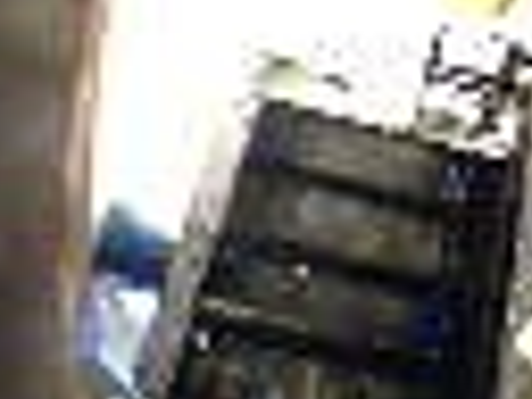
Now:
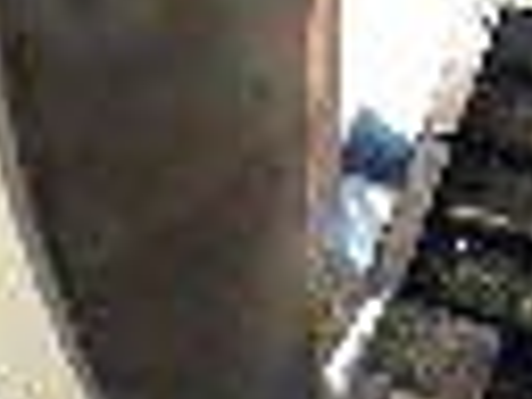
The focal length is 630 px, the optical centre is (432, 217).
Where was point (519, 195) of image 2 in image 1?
[282, 289]
